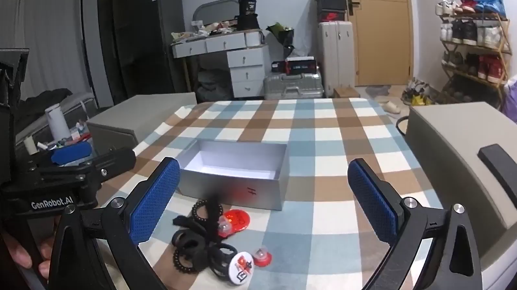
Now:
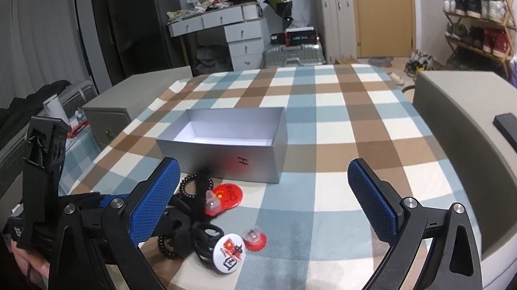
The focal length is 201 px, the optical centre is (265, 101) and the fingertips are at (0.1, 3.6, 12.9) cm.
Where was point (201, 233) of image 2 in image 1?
[217, 251]
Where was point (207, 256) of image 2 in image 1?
[221, 271]
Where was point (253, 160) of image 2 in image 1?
[259, 190]
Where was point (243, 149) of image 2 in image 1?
[250, 180]
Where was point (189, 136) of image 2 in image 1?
[198, 165]
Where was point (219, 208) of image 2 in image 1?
[230, 230]
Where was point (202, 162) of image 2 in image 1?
[211, 189]
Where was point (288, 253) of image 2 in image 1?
[289, 268]
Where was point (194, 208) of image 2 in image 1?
[209, 230]
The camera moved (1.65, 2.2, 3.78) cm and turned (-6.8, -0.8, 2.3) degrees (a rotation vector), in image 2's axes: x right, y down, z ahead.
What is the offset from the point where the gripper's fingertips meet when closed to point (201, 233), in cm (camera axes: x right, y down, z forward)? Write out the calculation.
Same point in image 1: (217, 251)
Lens distortion: too large to triangulate
Estimated depth ≈ 15.1 cm
Right of the camera ≈ -6.0 cm
Down from the camera ≈ 12.4 cm
From the fingertips = (right, down, depth) - fingertips = (-6.0, 12.4, 15.1) - (0.1, 3.6, 12.9) = (-6.1, 8.8, 2.2) cm
Would closing now pinch that exact spot? no
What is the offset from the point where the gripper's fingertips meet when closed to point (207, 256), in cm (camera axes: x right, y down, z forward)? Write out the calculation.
Same point in image 1: (221, 271)
Lens distortion: too large to triangulate
Estimated depth ≈ 13.8 cm
Right of the camera ≈ -5.3 cm
Down from the camera ≈ 14.4 cm
From the fingertips = (right, down, depth) - fingertips = (-5.3, 14.4, 13.8) - (0.1, 3.6, 12.9) = (-5.4, 10.8, 0.9) cm
Would closing now pinch that exact spot? no
